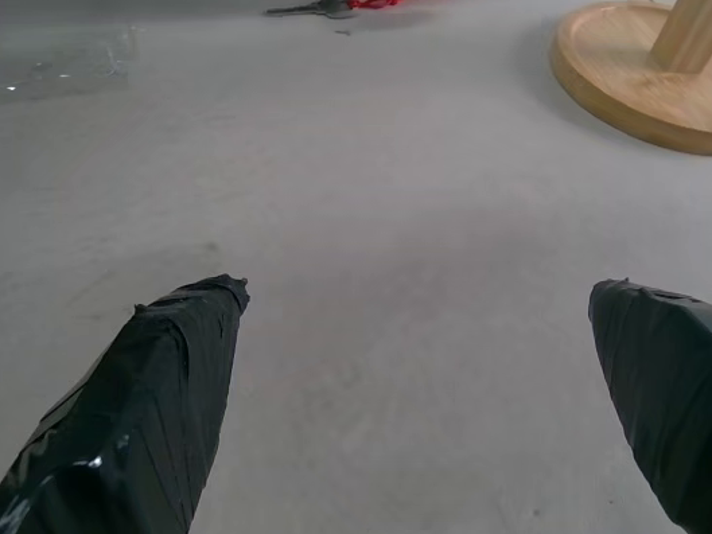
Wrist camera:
* **pixel 342,338 camera distance:** 16.6 centimeters
* **depth at pixel 241,223:** 19.2 centimeters
* **pixel 602,34 distance to camera:** 28.2 centimeters
